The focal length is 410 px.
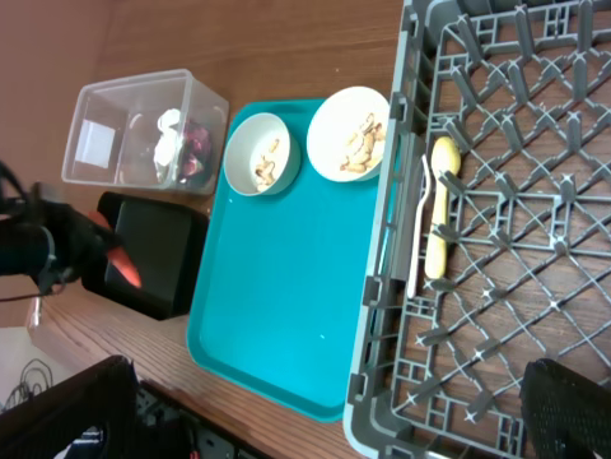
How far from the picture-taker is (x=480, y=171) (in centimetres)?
43.1

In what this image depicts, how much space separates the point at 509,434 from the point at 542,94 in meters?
0.34

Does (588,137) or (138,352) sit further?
(138,352)

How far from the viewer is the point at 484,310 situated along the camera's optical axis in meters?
0.42

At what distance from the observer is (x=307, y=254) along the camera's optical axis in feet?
1.84

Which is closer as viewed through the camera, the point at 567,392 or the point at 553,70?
the point at 567,392

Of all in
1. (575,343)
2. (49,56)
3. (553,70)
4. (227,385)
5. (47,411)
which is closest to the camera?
(47,411)

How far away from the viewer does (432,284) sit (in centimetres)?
37.1

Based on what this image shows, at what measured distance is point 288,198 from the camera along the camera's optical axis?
0.60m

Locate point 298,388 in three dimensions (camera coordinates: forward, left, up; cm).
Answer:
(53.2, 0.8, -20.4)

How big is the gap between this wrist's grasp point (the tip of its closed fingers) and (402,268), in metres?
0.36

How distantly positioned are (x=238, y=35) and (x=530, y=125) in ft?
1.70

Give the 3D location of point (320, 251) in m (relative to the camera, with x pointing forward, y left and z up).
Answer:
(0.550, -0.021, -0.030)

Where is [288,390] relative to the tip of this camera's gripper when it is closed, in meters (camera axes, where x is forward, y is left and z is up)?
(0.446, 0.027, -0.175)

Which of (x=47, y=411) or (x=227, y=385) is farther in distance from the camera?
(x=227, y=385)

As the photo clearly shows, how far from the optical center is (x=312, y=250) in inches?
21.93

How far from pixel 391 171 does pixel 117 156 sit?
0.65 m

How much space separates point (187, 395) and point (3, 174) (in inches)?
15.36

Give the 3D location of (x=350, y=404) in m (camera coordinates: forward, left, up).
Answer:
(0.387, -0.043, -0.165)

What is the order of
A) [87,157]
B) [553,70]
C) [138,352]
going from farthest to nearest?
[87,157]
[138,352]
[553,70]

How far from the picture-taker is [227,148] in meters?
0.62

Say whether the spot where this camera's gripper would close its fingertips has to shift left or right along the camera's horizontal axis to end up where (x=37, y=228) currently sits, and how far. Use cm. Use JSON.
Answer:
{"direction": "left", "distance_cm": 30.5}

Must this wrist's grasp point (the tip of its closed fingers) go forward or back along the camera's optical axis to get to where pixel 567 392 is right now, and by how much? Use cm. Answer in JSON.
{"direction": "back", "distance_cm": 1.9}

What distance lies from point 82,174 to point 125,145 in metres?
0.10

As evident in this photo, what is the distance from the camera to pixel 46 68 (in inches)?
35.13

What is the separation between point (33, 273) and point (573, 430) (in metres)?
0.54

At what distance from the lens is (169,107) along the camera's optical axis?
77.0 cm
